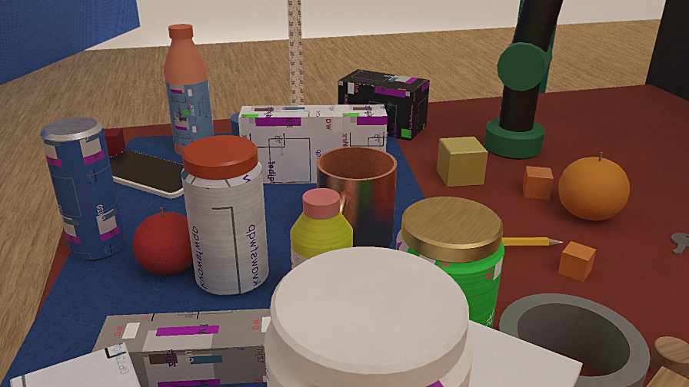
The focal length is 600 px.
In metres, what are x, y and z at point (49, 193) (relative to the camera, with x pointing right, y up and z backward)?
(-1.271, -0.002, -2.569)

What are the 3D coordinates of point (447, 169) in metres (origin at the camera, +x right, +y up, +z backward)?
(0.125, 0.030, -0.727)

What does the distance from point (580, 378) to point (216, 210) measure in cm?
29.9

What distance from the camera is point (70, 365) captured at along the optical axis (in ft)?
0.674

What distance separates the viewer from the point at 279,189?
0.725 meters

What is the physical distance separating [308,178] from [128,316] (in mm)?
324

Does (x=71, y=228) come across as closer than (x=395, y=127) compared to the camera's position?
Yes

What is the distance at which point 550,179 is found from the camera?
0.692m

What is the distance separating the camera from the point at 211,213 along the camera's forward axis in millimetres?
492

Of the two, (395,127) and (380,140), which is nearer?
(380,140)

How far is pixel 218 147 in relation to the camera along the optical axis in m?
0.503

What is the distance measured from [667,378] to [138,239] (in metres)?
0.441

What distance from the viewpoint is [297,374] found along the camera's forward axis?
0.217 m

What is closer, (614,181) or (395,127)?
(614,181)

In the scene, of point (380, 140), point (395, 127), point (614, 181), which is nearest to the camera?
point (614, 181)

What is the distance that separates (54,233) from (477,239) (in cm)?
224.0

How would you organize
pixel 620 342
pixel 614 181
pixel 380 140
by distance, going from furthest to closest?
1. pixel 380 140
2. pixel 614 181
3. pixel 620 342

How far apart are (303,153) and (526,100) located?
304mm

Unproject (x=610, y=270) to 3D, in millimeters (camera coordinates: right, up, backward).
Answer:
(259, -75, -578)

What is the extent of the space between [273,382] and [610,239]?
1.658 feet

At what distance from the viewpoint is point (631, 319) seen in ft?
1.686

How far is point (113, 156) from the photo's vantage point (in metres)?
0.789

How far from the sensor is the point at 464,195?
71.4 centimetres
